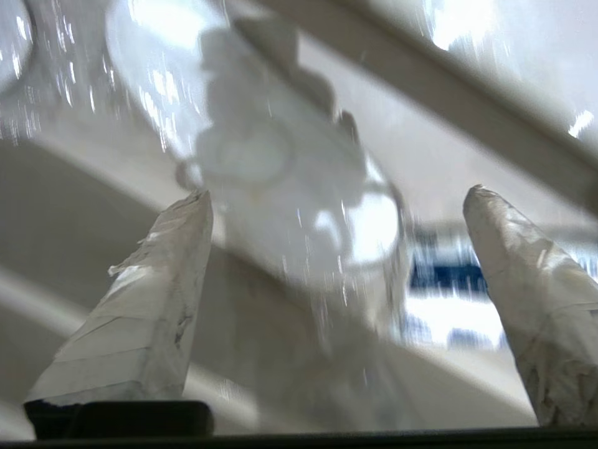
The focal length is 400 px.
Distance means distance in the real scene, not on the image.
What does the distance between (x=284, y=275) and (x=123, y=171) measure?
6.16 inches

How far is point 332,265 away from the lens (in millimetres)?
324

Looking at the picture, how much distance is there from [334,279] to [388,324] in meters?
0.07

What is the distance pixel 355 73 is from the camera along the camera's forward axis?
0.29 metres

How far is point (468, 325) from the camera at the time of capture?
13.45 inches

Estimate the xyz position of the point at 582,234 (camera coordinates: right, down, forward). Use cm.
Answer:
(22.7, 0.8, 31.6)

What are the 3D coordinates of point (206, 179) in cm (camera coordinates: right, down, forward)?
(-7.4, -3.6, 32.5)

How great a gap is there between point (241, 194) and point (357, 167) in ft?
0.30

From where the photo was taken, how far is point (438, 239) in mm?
317

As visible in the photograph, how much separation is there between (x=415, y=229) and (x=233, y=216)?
144mm

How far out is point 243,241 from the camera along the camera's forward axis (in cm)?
33.0

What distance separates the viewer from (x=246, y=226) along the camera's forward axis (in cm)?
32.6

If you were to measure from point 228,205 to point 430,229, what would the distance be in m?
0.16

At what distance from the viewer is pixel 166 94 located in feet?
1.01

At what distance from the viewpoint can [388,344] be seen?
0.35 m

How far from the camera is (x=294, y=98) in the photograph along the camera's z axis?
0.29 metres

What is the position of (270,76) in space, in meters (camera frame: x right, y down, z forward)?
(-0.020, -0.105, 0.288)

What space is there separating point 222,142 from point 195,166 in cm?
3.4
